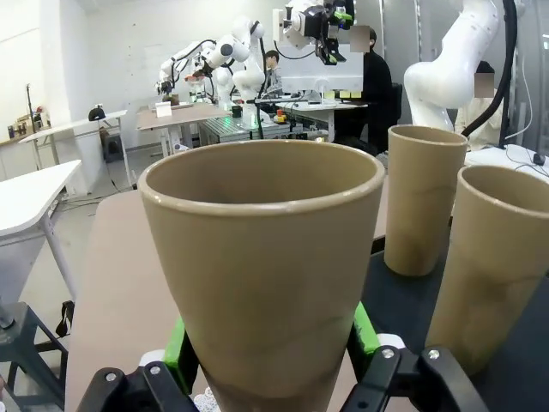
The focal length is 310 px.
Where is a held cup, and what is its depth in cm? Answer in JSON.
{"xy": [262, 258], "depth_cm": 6.6}
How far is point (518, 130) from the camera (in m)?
2.05
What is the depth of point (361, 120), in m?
2.60
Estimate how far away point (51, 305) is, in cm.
150.0
